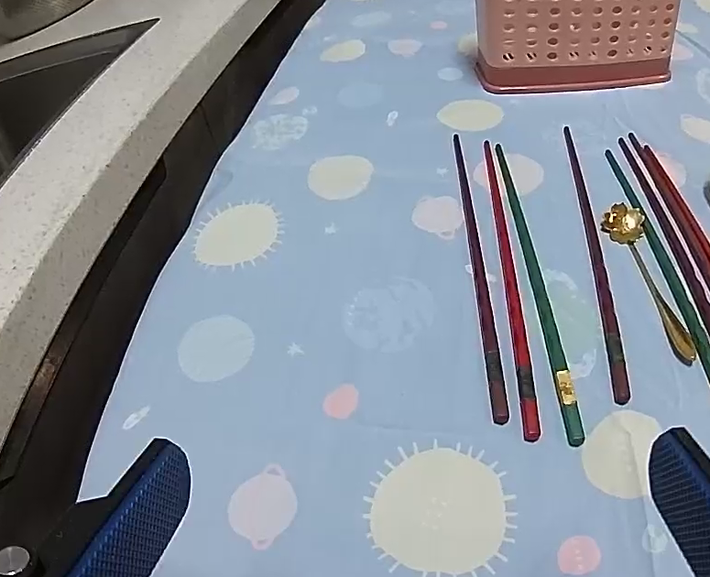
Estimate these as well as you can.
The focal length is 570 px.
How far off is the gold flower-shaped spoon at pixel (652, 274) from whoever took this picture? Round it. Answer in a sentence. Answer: Its depth is about 30 cm.
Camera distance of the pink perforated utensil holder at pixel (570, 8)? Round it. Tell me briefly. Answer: 39 cm.
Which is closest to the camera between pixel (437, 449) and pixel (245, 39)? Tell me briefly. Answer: pixel (437, 449)
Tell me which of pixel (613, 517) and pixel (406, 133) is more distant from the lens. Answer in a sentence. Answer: Pixel (406, 133) is deeper.
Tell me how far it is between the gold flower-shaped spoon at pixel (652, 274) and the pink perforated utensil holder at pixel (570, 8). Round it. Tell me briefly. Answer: Estimated: 24 cm.
